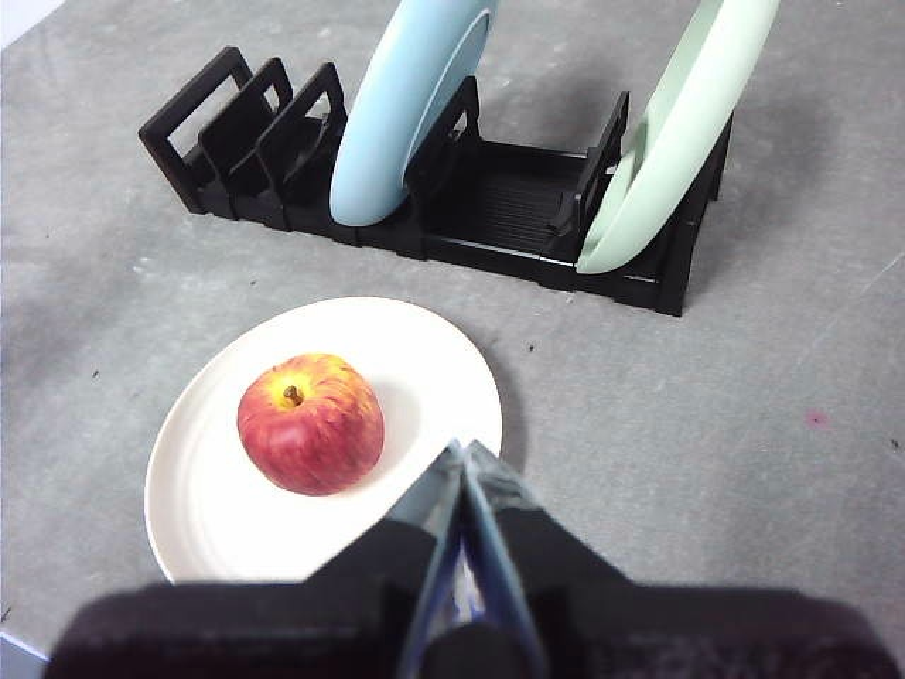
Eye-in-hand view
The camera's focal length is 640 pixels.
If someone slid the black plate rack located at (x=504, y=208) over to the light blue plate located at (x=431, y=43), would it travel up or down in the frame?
up
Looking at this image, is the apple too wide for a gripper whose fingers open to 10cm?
no
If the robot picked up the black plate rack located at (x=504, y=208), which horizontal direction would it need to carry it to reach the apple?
left
